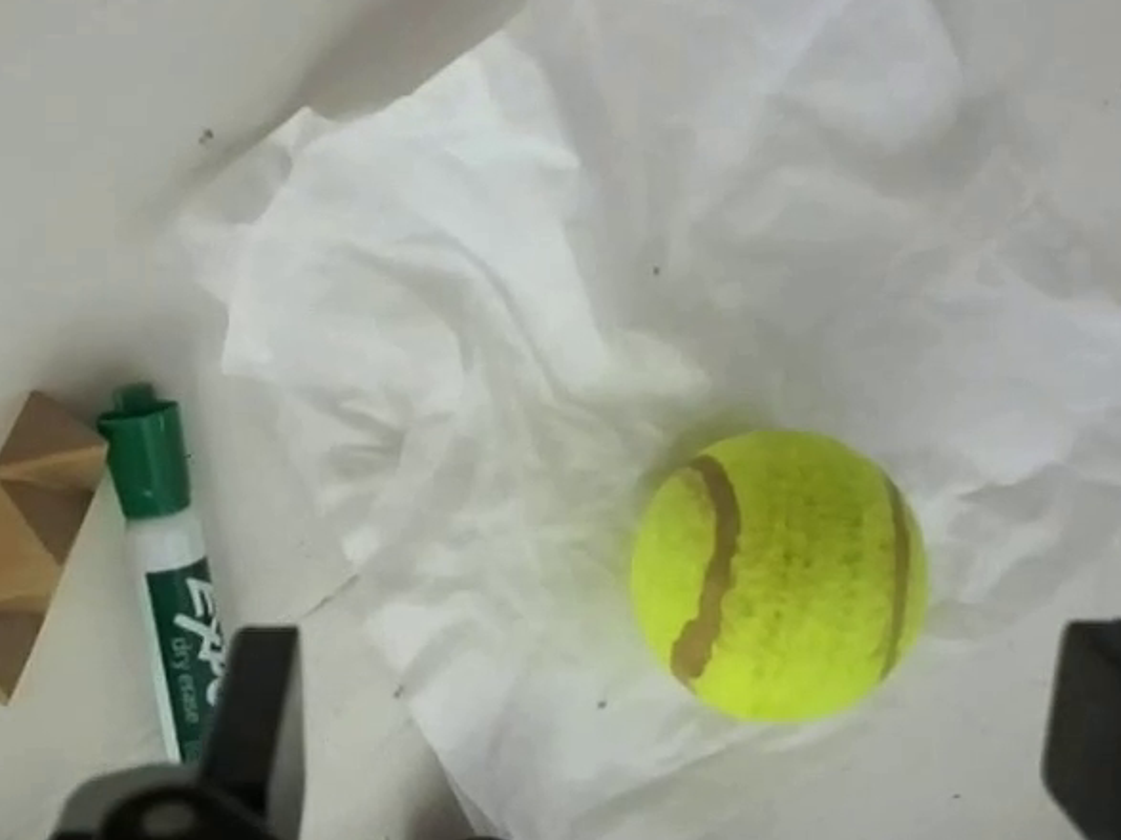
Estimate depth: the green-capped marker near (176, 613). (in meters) 0.305 m
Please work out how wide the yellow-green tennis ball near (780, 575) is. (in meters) 0.060 m
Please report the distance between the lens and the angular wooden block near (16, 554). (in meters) 0.295 m
